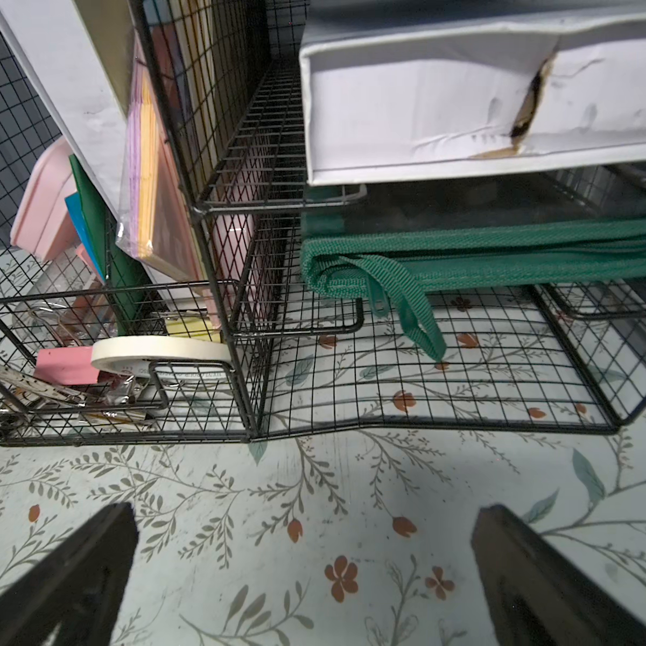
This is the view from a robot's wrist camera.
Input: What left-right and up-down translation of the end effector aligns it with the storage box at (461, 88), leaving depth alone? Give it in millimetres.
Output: 52 mm right, 98 mm up
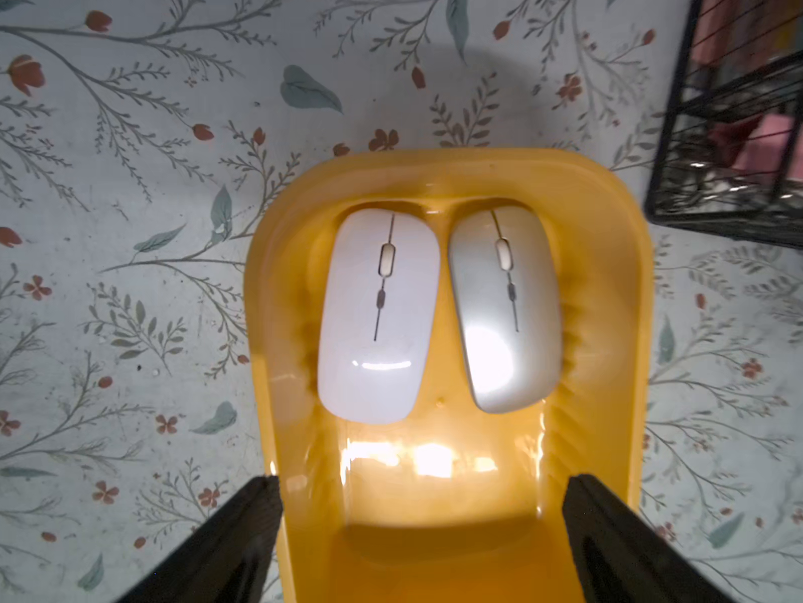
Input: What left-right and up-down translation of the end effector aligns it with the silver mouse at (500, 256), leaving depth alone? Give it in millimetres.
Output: 39 mm right, 34 mm up
